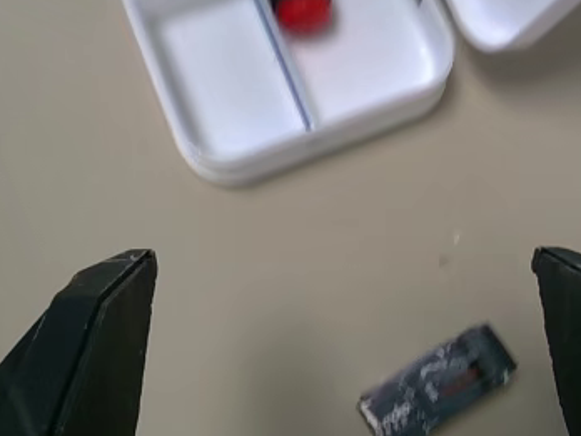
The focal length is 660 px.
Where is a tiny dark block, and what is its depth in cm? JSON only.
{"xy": [438, 388], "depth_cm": 17.7}
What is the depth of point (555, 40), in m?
0.210
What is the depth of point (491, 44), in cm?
18.5
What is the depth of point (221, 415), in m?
0.187
